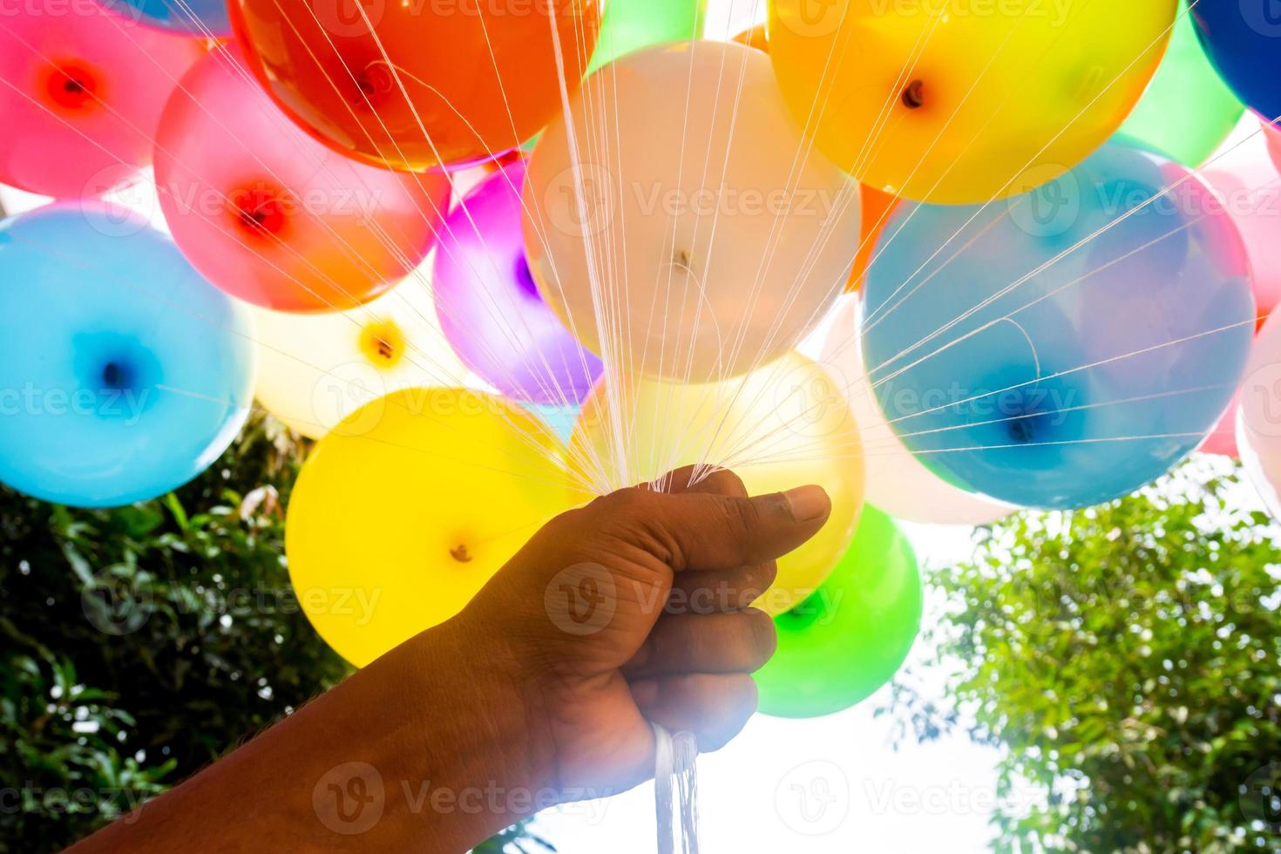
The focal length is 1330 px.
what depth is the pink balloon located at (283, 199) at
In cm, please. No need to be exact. 108cm
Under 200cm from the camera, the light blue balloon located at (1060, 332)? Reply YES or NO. YES
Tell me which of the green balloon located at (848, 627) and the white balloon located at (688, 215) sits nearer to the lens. the white balloon
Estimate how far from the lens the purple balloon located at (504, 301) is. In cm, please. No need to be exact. 118cm
